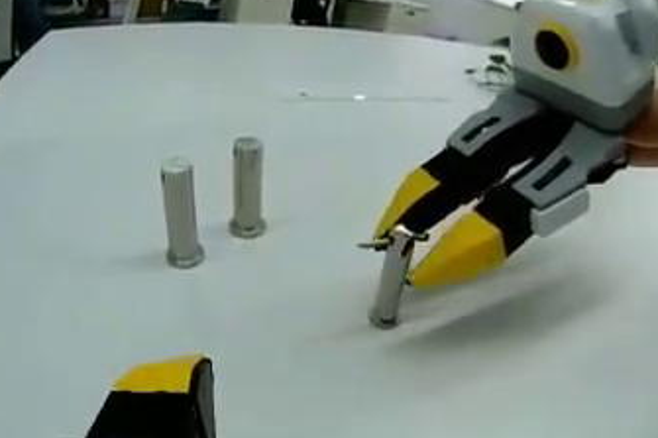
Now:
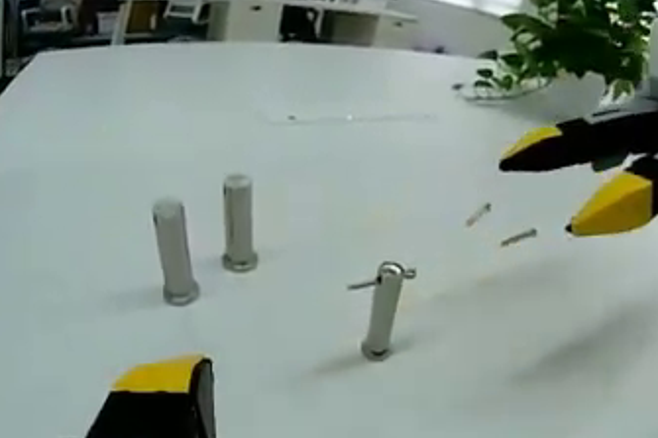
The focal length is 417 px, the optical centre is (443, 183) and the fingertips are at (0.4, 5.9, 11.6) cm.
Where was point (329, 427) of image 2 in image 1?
[333, 396]
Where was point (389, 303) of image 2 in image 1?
[398, 272]
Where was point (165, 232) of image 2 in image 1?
[173, 195]
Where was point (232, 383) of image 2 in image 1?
[236, 349]
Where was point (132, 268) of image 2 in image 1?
[137, 232]
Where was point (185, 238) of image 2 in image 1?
[192, 202]
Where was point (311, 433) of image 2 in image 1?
[315, 402]
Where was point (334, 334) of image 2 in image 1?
[341, 301]
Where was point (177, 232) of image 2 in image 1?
[185, 195]
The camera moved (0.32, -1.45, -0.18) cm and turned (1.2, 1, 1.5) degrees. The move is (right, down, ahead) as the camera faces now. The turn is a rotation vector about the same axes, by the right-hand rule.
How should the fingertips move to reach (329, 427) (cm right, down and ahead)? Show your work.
Same point in image 1: (333, 396)
Lens distortion: too large to triangulate
Estimated depth ~ 17.7 cm
Right of the camera ~ -5.7 cm
Down from the camera ~ 12.2 cm
From the fingertips = (right, down, depth) - fingertips = (-5.7, 12.2, 17.7) - (0.4, 5.9, 11.6) = (-6.1, 6.3, 6.1) cm
Between the fingers? no
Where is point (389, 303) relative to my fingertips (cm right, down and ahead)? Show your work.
Same point in image 1: (398, 272)
Lens distortion: too large to triangulate
Estimated depth ~ 21.1 cm
Right of the camera ~ -2.8 cm
Down from the camera ~ 6.3 cm
From the fingertips = (right, down, depth) - fingertips = (-2.8, 6.3, 21.1) - (0.4, 5.9, 11.6) = (-3.2, 0.4, 9.5) cm
Between the fingers? no
